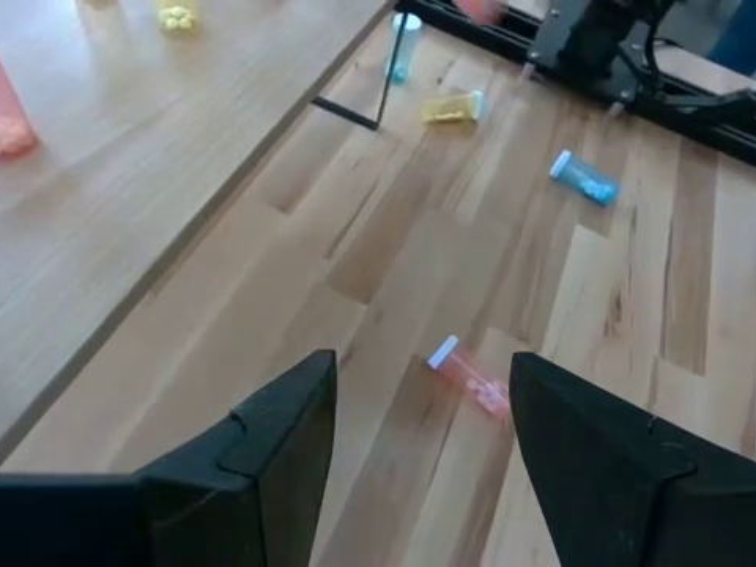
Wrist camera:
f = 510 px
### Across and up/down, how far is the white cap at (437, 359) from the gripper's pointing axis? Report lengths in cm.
Shift 2.3 centimeters to the right and 10.9 centimeters down.

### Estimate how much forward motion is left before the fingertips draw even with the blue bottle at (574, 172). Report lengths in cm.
Looks like 39.2 centimeters.

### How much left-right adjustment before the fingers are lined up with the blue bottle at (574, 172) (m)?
About 0.165 meters to the right.

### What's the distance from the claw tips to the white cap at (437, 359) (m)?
It's 0.240 meters.

